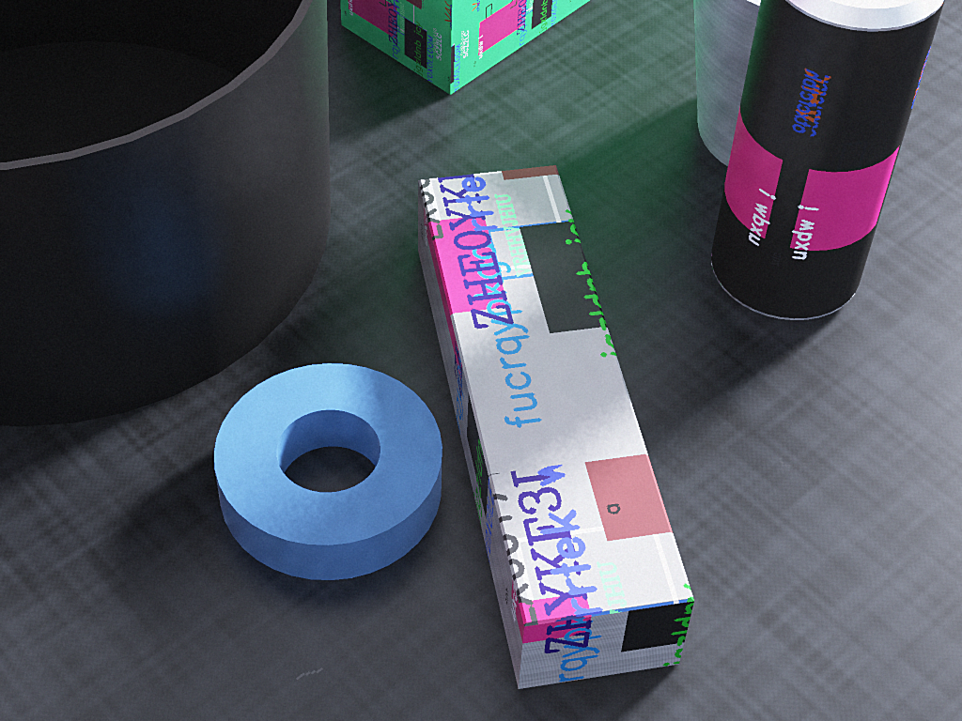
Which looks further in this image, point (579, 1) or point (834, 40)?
point (579, 1)

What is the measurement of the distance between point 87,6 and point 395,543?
273 mm

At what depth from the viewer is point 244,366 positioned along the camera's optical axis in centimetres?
55.4

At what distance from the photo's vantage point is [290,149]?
51.8 cm

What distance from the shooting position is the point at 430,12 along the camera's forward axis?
62.4cm

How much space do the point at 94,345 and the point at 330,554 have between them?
0.10m

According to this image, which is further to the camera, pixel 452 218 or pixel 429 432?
pixel 452 218

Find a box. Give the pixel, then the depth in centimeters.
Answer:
(549,433), 49.4 centimeters

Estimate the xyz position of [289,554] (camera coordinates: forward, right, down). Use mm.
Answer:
(492, -57, 58)

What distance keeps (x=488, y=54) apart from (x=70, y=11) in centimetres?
16.4

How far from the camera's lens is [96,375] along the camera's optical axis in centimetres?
52.2

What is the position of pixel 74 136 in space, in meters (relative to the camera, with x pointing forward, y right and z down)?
(0.619, -0.152, -0.084)

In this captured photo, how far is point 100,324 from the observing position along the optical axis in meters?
0.50

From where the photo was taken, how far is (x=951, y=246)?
601mm

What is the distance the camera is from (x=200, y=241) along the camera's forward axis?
19.74 inches

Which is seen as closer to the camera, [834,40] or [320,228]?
[834,40]

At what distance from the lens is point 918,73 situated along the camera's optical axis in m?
0.50

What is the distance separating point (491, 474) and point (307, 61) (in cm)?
14.0
